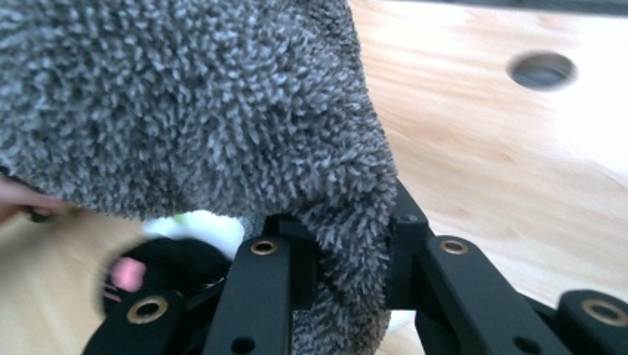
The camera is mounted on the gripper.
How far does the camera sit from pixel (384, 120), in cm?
30.9 centimetres
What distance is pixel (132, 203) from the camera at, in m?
0.067 metres
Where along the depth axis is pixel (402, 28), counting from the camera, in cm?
38.1 centimetres
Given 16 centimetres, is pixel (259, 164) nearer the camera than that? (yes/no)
Yes
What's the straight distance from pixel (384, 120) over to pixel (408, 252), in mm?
249 millimetres
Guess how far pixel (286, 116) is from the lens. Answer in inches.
2.5 inches
